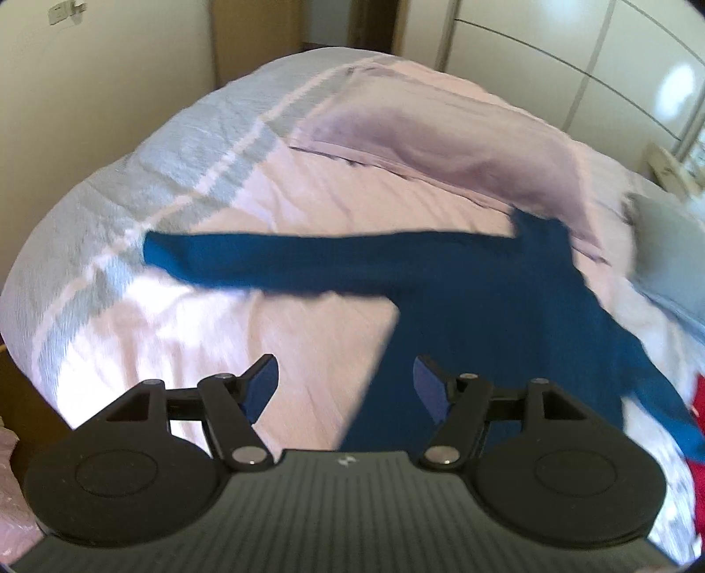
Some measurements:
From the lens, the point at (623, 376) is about 437 mm away.
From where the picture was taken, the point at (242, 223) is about 558 mm away.
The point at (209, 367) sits 390 mm from the camera.
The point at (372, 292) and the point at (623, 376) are 497 mm apart.
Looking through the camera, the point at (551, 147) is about 675 mm away.
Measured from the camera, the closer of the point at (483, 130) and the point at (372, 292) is the point at (372, 292).
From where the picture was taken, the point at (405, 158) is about 643 mm away.
